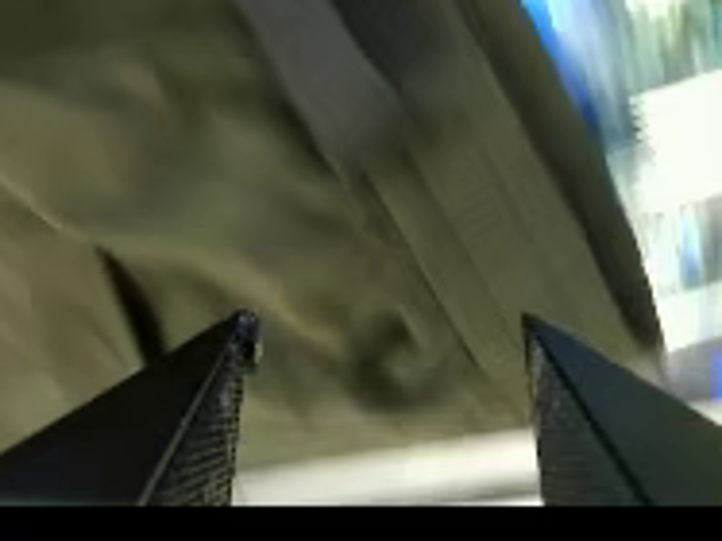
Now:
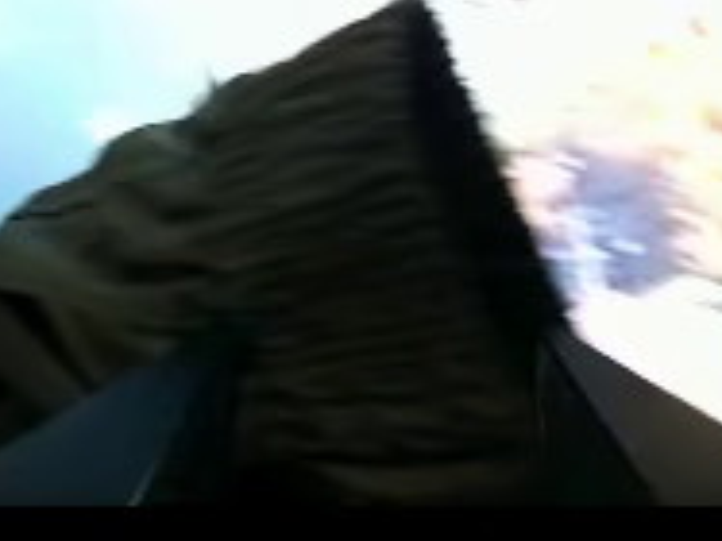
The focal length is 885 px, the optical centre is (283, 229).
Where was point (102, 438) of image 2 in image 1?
on the gripper
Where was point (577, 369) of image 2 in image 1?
on the gripper
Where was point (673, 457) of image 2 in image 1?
on the gripper
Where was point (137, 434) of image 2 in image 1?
on the gripper
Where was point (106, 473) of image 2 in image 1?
on the gripper
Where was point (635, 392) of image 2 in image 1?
on the gripper
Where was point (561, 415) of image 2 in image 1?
on the gripper
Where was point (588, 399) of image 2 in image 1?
on the gripper
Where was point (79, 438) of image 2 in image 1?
on the gripper
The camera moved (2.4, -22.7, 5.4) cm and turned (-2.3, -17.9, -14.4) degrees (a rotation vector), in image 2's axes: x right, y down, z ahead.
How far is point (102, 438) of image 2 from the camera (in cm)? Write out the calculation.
Match in image 1: it moves with the camera, so can't triangulate
Depth ~ 11.3 cm
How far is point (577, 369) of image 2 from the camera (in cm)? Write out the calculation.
Match in image 1: it moves with the camera, so can't triangulate
Depth ~ 13.7 cm
